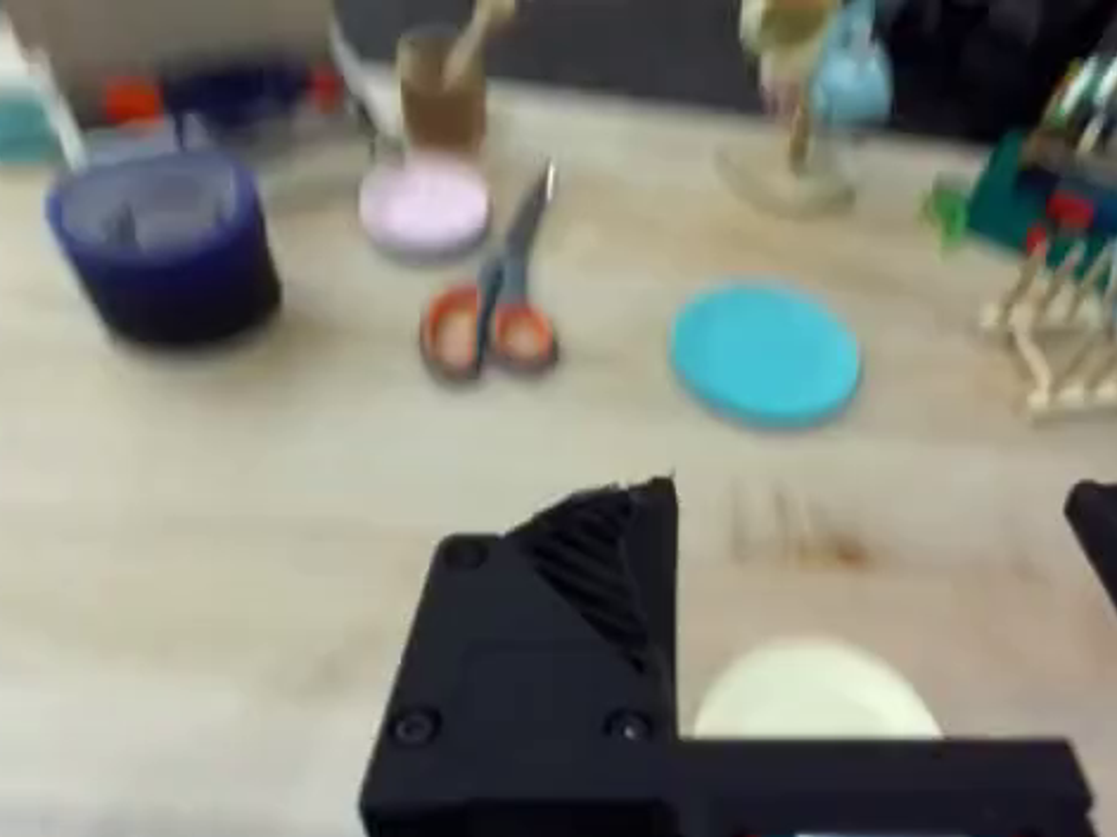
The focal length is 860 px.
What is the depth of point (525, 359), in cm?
48.4
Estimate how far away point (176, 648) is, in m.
0.37
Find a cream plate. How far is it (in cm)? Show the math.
Pixel: (812, 698)
Edge pixels: (707, 687), (914, 687)
Span in pixels = 914 - 707 = 207 px
True span ≈ 9.8 cm
Depth = focal length * true span / span in pixels = 860 * 9.8 / 207 = 40.7 cm
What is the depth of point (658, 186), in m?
0.62
